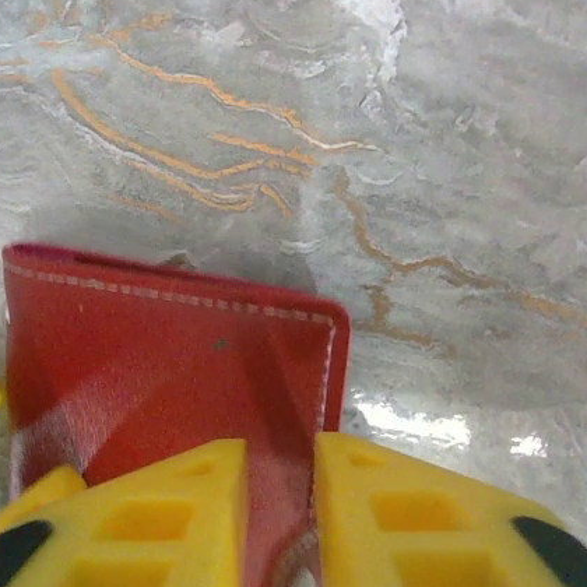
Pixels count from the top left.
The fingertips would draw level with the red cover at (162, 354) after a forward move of 1 inch.
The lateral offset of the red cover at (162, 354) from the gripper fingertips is 1 inch to the left.
